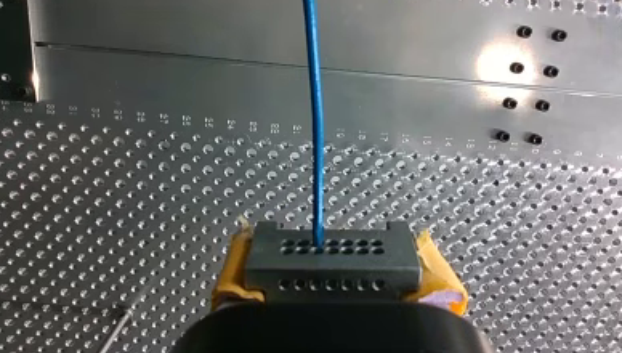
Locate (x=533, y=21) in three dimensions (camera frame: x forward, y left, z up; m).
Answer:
(0.408, -0.188, 0.131)

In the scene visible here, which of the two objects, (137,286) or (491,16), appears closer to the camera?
(491,16)

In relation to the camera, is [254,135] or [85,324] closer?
[254,135]

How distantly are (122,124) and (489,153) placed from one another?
335 mm

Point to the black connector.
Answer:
(334, 259)

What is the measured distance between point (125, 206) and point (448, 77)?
1.051 feet

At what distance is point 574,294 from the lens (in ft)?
1.588

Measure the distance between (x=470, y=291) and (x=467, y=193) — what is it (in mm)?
106

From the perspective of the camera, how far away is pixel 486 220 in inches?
18.31

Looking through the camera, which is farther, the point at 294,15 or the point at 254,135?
the point at 254,135

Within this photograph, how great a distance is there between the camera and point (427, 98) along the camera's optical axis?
42.9cm

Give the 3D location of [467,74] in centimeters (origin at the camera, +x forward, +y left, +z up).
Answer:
(42.2, -13.7, 8.9)

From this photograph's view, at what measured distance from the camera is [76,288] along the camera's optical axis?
491mm

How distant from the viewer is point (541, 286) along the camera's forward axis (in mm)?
482

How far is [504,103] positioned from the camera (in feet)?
1.403

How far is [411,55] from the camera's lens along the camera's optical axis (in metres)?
0.418

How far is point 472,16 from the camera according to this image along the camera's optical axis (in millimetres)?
408

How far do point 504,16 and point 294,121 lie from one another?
0.654ft
